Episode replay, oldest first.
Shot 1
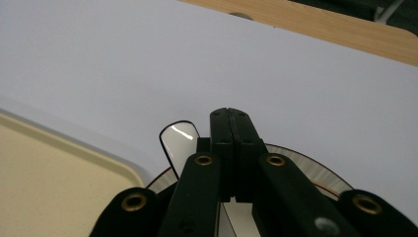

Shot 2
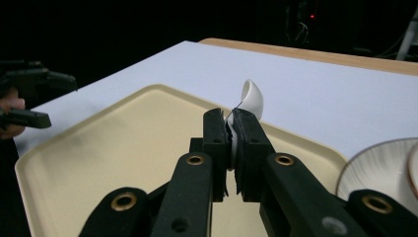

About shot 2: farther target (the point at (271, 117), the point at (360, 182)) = the point at (271, 117)
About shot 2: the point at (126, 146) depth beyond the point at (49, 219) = 7.8 cm
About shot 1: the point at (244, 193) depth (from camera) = 8.1 cm
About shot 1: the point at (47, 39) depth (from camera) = 24.9 cm
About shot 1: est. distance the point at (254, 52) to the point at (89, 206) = 22.3 cm
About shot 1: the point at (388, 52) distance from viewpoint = 28.8 cm
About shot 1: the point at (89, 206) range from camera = 16.4 cm
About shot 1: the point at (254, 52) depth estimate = 25.1 cm
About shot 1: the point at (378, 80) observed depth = 23.6 cm
